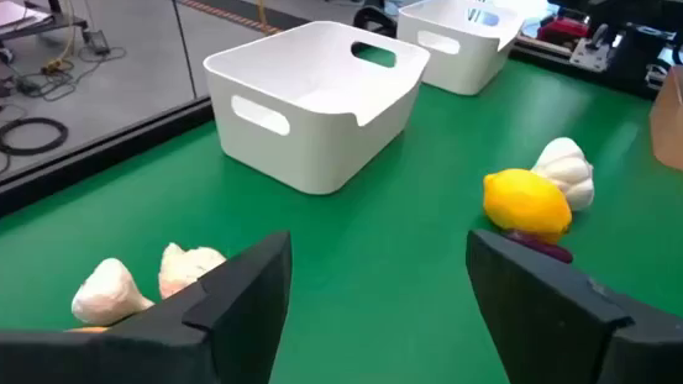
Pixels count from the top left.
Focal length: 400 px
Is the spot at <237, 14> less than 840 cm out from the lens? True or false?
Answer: True.
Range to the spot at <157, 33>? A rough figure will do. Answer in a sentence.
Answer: The spot at <157, 33> appears at a camera distance of 296 cm.
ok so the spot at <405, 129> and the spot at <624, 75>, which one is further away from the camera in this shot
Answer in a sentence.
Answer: Between the spot at <405, 129> and the spot at <624, 75>, the greater distance from the camera belongs to the spot at <624, 75>.
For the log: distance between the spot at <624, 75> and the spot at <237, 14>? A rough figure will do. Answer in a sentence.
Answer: The distance separating the spot at <624, 75> and the spot at <237, 14> is roughly 349 cm.
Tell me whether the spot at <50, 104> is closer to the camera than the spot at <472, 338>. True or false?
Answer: False.
